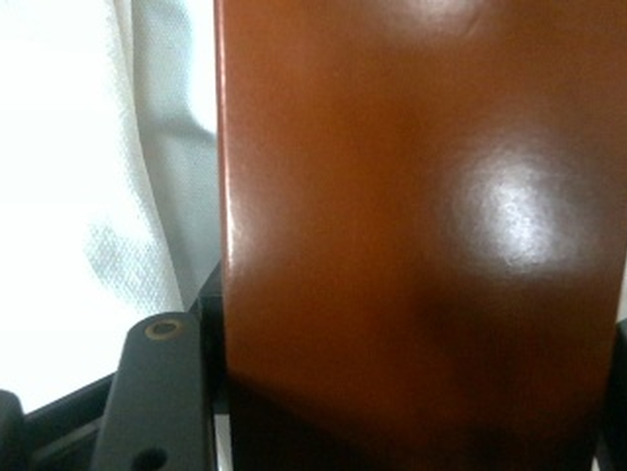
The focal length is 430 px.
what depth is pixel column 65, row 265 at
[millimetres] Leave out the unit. 95
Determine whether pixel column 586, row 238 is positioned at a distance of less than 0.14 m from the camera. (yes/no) Yes
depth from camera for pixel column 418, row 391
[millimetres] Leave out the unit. 70
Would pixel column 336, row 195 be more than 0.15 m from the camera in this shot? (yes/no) No
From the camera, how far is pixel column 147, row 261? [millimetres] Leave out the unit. 94
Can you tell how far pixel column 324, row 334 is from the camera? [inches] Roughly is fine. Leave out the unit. 3
